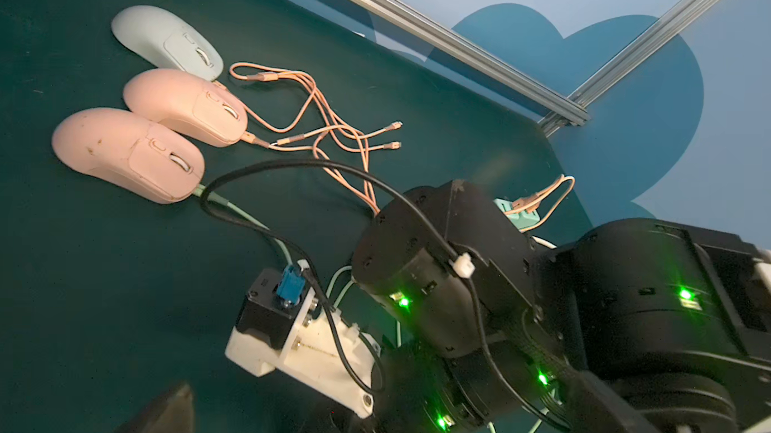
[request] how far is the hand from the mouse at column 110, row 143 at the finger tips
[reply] Around 282 mm to the mouse at column 110, row 143.
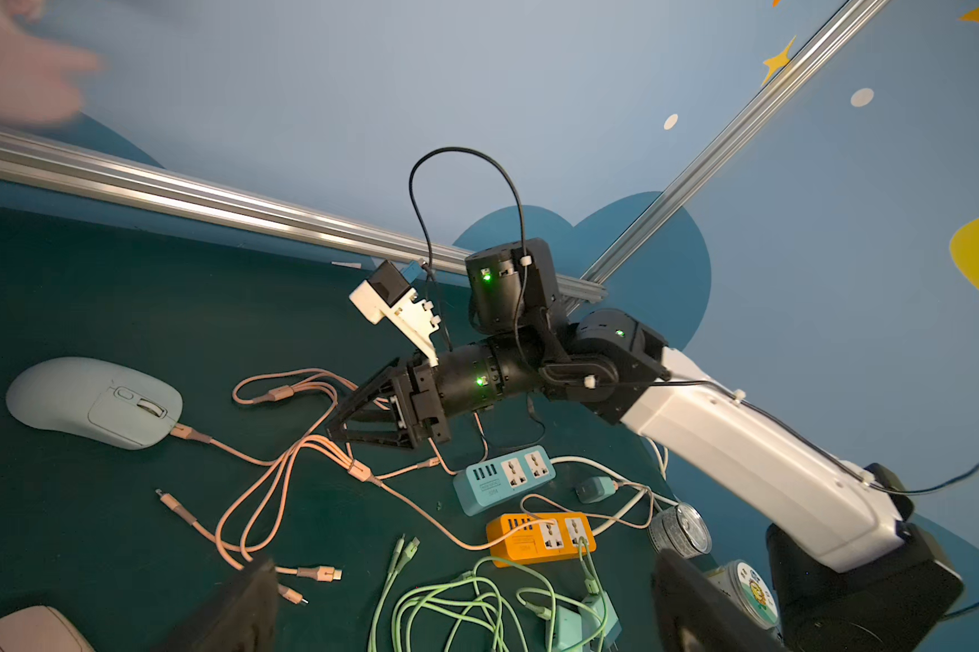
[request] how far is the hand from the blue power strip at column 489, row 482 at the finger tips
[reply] Around 376 mm to the blue power strip at column 489, row 482.
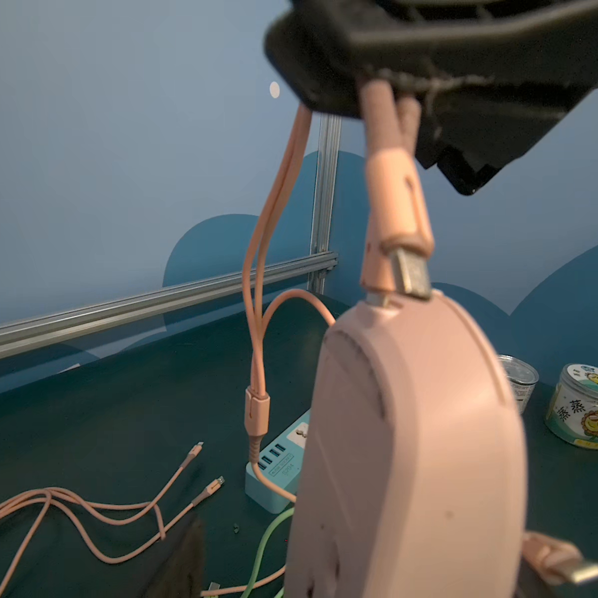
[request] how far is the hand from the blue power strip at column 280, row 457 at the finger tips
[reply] Around 267 mm to the blue power strip at column 280, row 457.
